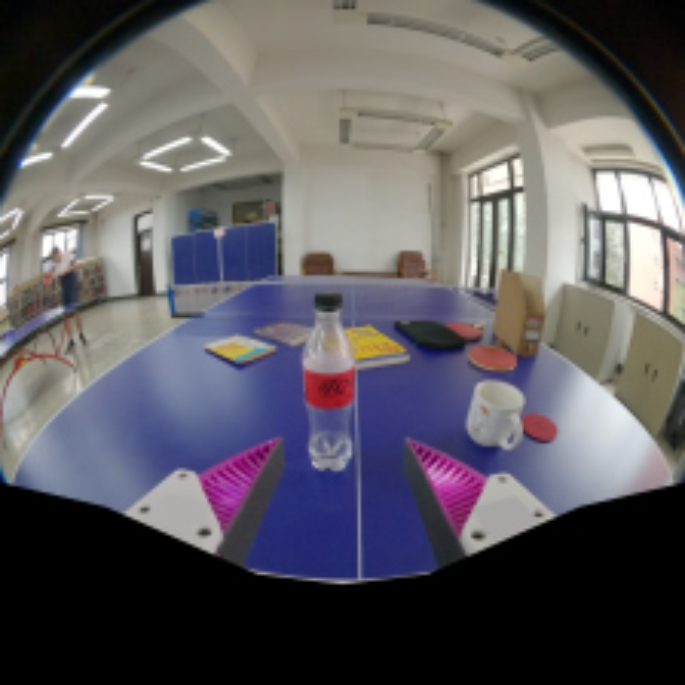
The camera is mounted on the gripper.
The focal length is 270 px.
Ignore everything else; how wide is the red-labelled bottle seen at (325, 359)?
Probably around 0.055 metres.
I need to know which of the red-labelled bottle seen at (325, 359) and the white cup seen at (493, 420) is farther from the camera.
Looks like the white cup.
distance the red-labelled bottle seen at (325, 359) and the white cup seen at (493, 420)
I get 0.273 metres.
